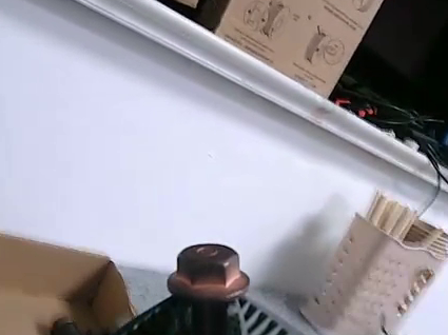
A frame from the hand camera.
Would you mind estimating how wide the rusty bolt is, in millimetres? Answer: Maybe 17 millimeters.
